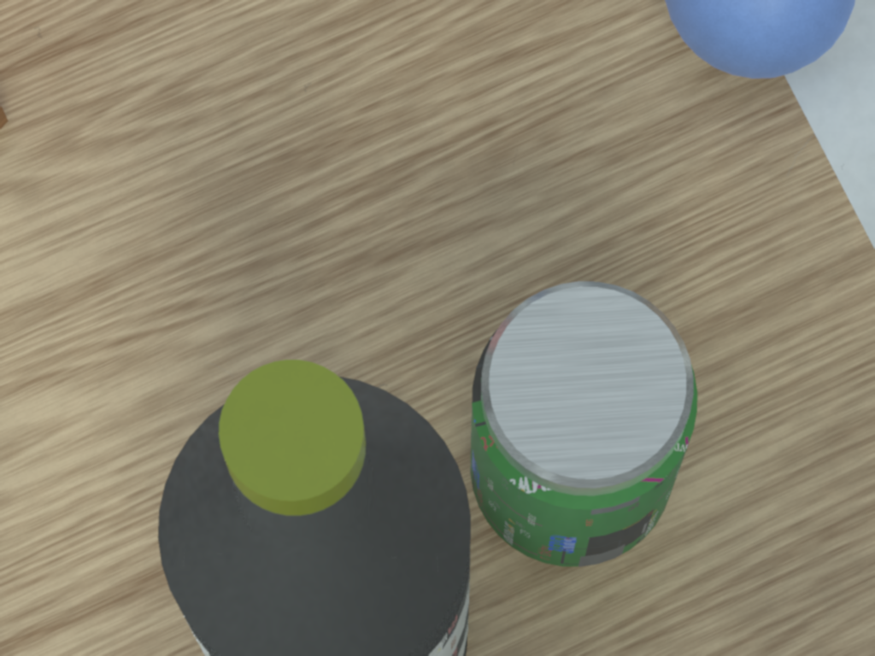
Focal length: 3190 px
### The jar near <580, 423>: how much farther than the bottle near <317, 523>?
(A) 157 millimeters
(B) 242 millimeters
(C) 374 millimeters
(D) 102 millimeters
(A) 157 millimeters

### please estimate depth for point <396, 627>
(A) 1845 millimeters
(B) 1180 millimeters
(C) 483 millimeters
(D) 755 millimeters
(D) 755 millimeters

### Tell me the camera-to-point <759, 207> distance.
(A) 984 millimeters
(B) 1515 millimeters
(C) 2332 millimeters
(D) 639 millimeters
(A) 984 millimeters

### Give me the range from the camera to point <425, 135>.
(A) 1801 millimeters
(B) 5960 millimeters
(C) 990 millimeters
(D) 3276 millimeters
(C) 990 millimeters

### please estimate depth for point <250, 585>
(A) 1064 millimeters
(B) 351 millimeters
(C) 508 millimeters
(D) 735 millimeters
(D) 735 millimeters

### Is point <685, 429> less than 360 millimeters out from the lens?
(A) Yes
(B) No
(B) No

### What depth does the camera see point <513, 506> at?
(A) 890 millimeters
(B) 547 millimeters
(A) 890 millimeters

